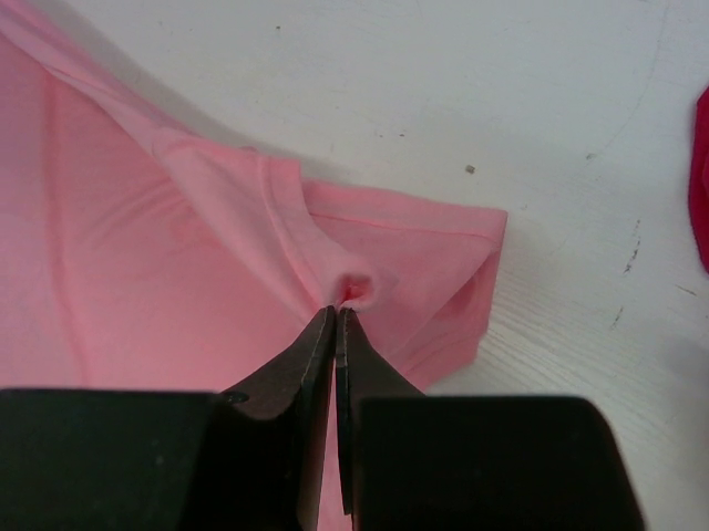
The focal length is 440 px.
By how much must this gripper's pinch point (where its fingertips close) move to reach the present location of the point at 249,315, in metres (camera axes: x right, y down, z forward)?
(-0.069, 0.015, 0.161)

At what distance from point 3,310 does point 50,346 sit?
68 mm

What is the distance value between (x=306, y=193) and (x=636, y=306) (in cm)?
22.1

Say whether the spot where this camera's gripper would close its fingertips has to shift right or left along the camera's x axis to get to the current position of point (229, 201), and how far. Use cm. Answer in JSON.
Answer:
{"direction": "left", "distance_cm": 8.2}

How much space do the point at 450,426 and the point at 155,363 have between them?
33.6 cm

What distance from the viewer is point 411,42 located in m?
0.32

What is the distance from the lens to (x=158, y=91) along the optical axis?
38.2 cm

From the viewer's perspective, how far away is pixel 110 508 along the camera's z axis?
0.03 metres

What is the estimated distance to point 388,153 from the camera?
31.0 cm

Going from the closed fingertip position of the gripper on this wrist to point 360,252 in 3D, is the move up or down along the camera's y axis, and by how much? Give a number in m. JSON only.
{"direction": "up", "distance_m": 0.029}

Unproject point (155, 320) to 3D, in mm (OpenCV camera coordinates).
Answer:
(-153, 37, 332)

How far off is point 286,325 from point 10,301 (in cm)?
26.6

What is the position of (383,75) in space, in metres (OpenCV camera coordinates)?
(0.022, -0.147, 0.324)

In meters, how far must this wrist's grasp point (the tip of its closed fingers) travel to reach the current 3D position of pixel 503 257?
0.16

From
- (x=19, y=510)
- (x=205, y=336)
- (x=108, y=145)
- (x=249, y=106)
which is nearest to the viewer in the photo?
(x=19, y=510)

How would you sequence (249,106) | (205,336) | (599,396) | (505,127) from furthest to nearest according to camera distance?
1. (249,106)
2. (205,336)
3. (505,127)
4. (599,396)

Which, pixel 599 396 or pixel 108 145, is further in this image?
pixel 108 145

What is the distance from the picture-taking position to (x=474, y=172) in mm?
290

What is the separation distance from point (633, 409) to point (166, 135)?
36.9cm

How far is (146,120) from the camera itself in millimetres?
368

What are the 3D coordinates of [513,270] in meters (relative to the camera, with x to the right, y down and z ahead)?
(0.099, -0.001, 0.270)

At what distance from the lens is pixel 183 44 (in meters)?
0.39

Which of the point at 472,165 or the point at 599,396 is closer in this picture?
the point at 599,396

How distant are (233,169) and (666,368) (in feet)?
0.98

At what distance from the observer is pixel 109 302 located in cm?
34.8

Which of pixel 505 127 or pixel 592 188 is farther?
pixel 505 127

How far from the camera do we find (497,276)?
0.27 m
